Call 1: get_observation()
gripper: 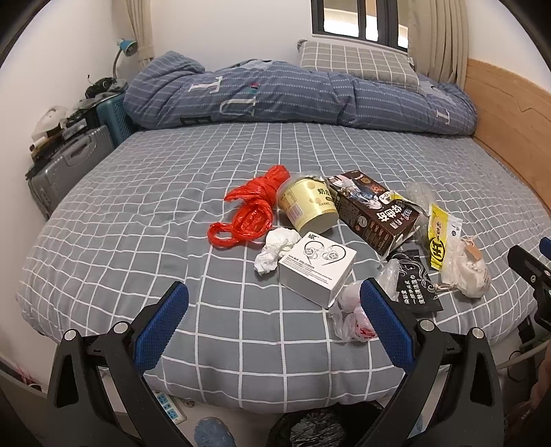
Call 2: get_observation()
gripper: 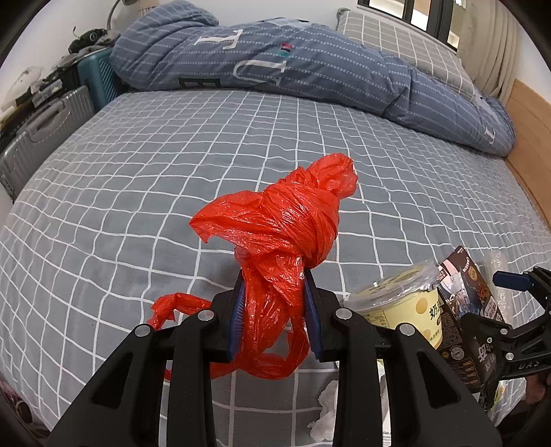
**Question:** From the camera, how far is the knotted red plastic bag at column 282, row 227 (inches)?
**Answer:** 4.1 inches

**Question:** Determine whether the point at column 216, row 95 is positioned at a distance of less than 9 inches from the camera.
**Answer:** no

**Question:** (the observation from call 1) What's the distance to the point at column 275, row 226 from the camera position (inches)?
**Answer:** 13.2 inches

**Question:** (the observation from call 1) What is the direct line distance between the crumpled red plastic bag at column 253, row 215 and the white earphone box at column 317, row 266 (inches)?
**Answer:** 5.0 inches

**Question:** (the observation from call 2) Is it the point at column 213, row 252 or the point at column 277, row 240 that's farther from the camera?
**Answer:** the point at column 213, row 252

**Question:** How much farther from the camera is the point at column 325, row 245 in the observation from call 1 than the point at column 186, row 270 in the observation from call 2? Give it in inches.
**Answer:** 2.7 inches

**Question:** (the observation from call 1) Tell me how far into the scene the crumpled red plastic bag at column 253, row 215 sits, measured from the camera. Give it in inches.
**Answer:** 12.2 inches

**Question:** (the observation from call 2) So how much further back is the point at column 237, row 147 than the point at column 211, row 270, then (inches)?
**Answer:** 5.8 inches

